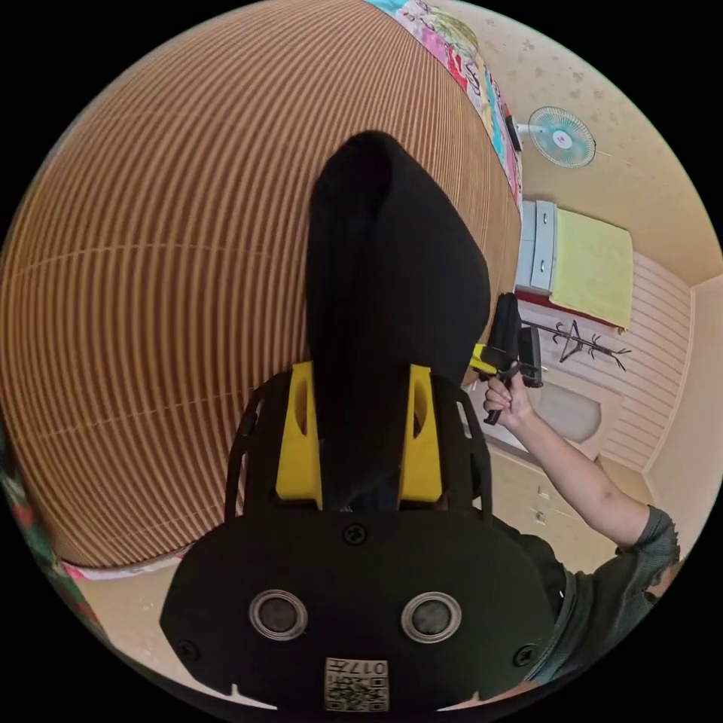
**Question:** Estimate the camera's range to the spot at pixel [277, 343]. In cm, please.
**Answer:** 16.0

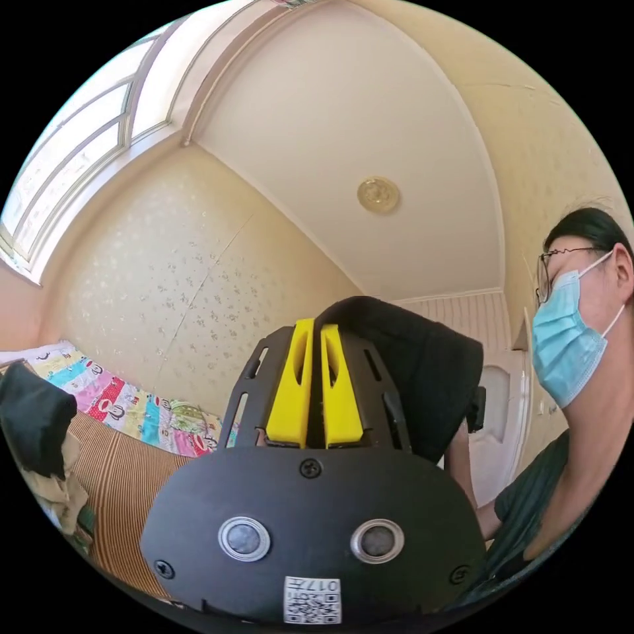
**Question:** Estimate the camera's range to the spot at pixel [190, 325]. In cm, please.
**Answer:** 164.3

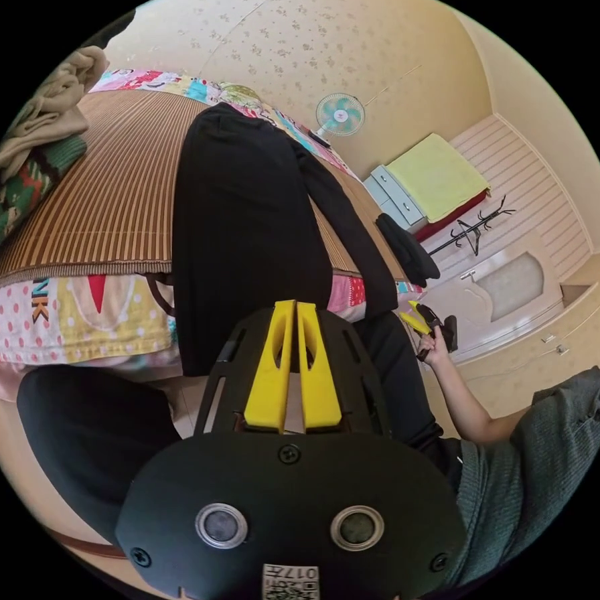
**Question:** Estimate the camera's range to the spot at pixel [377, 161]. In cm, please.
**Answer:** 185.4

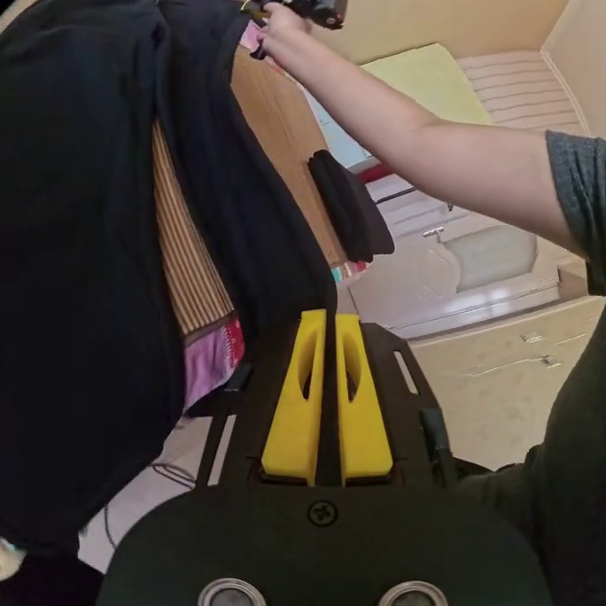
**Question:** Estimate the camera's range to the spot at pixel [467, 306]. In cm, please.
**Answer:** 215.9

